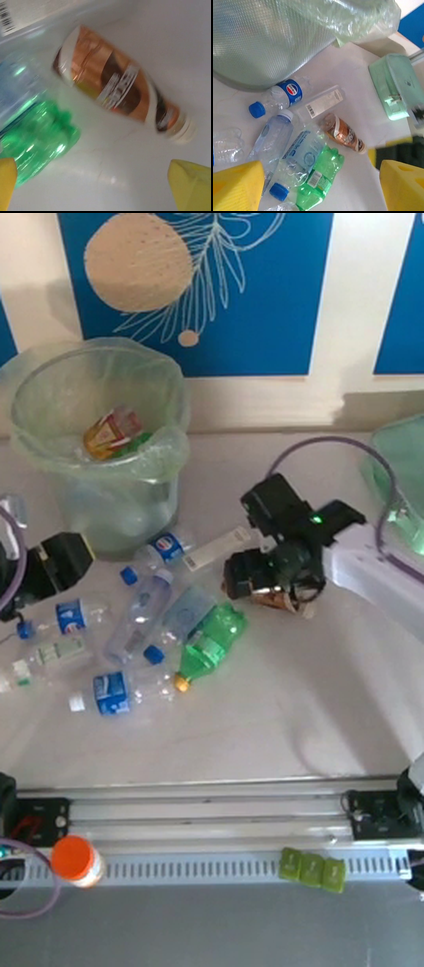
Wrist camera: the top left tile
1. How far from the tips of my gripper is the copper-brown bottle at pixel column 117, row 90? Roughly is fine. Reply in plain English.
Close to 8 cm.
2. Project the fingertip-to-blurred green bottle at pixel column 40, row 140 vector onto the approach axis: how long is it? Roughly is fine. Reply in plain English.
Roughly 7 cm ahead of the tips.
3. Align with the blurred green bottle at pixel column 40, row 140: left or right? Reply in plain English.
Left!
